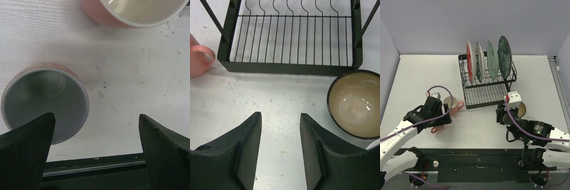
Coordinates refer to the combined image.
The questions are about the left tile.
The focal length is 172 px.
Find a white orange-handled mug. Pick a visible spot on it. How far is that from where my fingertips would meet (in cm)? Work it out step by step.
Where the fingertips would meet: at (95, 116), depth ≈ 14.9 cm
White orange-handled mug: at (45, 102), depth ≈ 21.2 cm
Ahead = object depth − fingertip depth = 21.2 − 14.9 = 6.3 cm
Right of the fingertips ≈ -6.5 cm
Down from the fingertips ≈ -0.9 cm
Straight-line distance = √(ahead² + right² + down²) = √(6.3² + (-6.5)² + (-0.9)²) = 9.1 cm
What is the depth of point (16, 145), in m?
0.085
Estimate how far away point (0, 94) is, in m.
0.208
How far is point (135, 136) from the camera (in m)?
0.286
